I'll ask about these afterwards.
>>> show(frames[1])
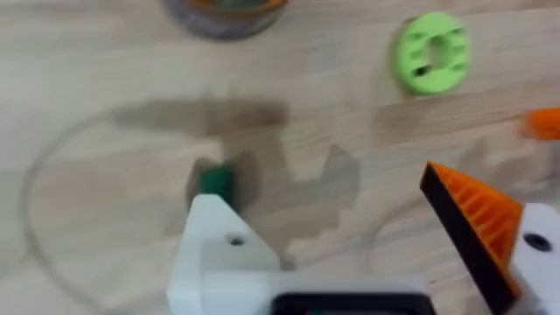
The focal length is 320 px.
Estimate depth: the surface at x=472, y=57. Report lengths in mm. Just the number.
393
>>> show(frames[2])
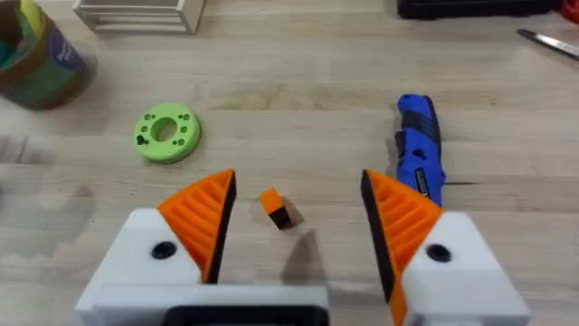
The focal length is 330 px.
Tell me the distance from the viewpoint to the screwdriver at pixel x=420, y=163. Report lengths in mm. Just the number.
385
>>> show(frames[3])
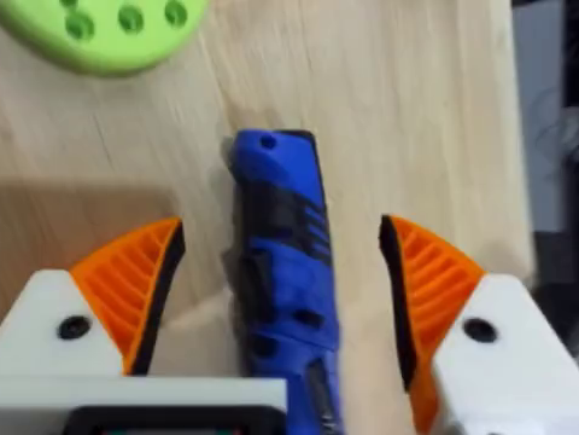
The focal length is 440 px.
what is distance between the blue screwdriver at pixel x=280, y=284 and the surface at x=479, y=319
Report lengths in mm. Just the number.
83
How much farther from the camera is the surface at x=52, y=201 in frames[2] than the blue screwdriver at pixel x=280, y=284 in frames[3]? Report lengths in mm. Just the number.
250
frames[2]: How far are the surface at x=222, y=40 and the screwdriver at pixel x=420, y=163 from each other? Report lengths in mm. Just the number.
359
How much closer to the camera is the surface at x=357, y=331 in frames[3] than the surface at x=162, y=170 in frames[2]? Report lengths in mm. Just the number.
163
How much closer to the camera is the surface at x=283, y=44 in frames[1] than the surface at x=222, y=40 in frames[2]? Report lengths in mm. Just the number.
198
